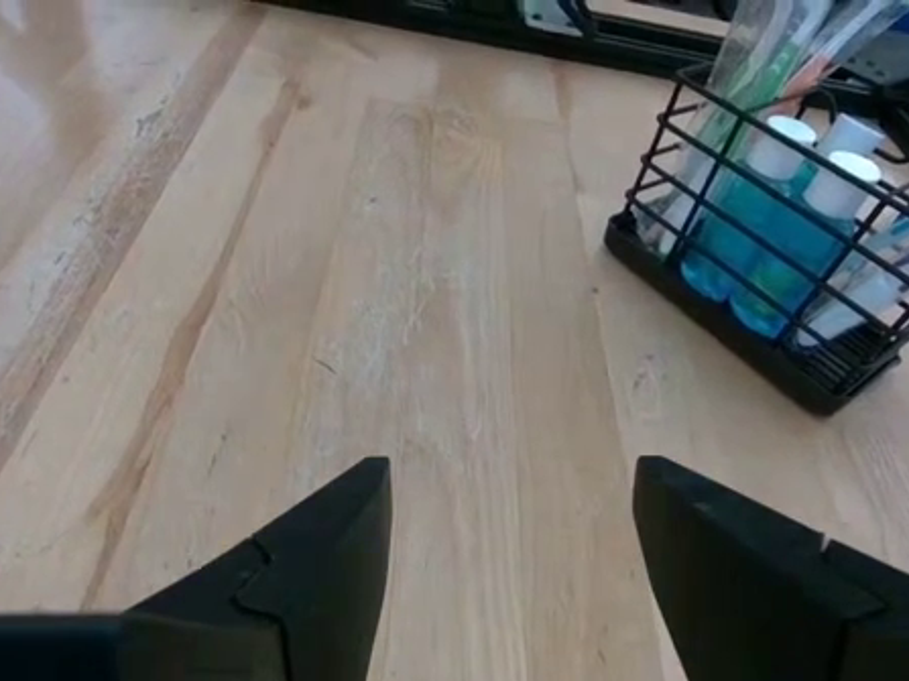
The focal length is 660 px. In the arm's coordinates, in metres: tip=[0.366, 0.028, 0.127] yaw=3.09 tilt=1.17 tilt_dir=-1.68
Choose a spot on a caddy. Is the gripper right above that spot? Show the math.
Caddy: pixel (812, 244)
Going straight down, the gripper lands: below the picture
Offset right in the picture: about 0.160 m
Offset up in the picture: about 0.182 m
Picture right, in the arm's axes = (cos(yaw), sin(yaw)) = (cos(3.09), sin(3.09)) = (-0.999, 0.052)
Picture up, in the arm's axes = (-sin(yaw), cos(yaw)) = (-0.052, -0.999)
Move = offset right * picture right + offset up * picture up = 0.160 * (-0.999, 0.052) + 0.182 * (-0.052, -0.999) = (-0.169, -0.173) m
New position = tip + move = (0.366, 0.028) + (-0.169, -0.173) = (0.197, -0.145) m
Distance to move = sqrt((-0.169)^2 + (-0.173)^2) = 0.242 m
Lined up (within 0.02 m)? 0.242 >= 0.02, so no
